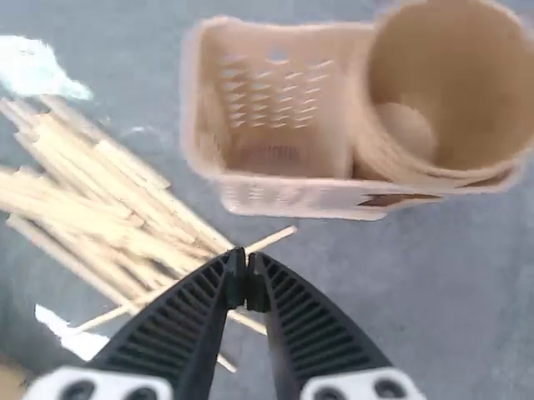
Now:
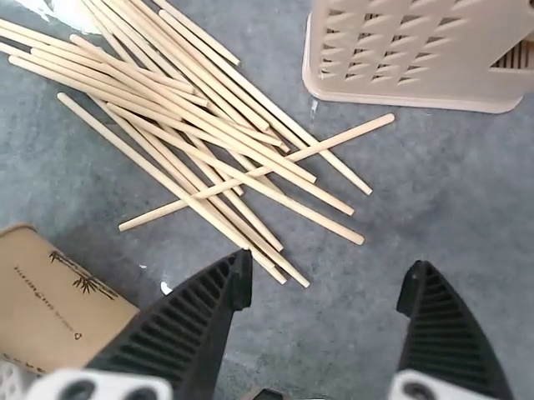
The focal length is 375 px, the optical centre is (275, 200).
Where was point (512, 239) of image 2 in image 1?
[390, 318]
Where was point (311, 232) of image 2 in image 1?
[235, 325]
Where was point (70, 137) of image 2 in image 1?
[19, 258]
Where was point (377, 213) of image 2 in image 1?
hidden
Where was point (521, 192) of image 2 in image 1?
[395, 280]
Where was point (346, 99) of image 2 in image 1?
[259, 212]
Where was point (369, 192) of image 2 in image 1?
hidden
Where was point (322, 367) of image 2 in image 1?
out of view
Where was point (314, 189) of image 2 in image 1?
hidden
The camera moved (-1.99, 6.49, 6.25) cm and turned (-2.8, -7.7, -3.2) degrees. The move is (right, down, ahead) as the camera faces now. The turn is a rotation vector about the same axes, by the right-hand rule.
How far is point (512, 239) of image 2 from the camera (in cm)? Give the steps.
In image 1: (390, 318)
Lens distortion: small
With the camera's turn undone = (390, 318) rotated by (2.8, 7.7, 3.2) degrees = (439, 311)
Shift in x = 439 - 512 = -73 px
Pixels from centre = 439 - 275 = 164 px
Depth = (focal length * move right - pixels from centre * move ahead) / shift = (375 * (-1.99) - 164 * 6.25) / (-73) = (-746.25 - 1025) / (-73) = -1771.25 / (-73) = 24.3 cm
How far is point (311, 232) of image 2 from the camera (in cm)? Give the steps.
In image 1: (235, 325)
Lens distortion: small
With the camera's turn undone = (235, 325) rotated by (2.8, 7.7, 3.2) degrees = (279, 303)
Shift in y = 303 - 232 = 71 px
Pixels from centre = 303 - 200 = 103 px
Depth = (focal length * move down - pixels from centre * move ahead) / shift = (375 * 6.49 - 103 * 6.25) / 71 = (2433.75 - 643.75) / 71 = 1790 / 71 = 25.2 cm
